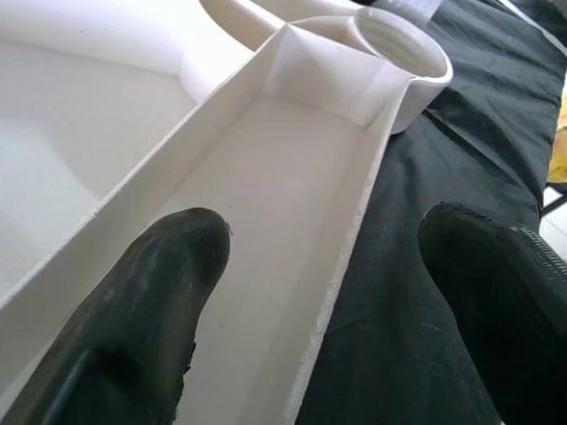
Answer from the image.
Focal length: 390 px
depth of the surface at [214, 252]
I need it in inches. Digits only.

3.6

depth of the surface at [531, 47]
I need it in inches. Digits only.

15.9

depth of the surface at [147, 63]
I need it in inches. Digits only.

7.3

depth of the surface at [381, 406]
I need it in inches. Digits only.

5.2

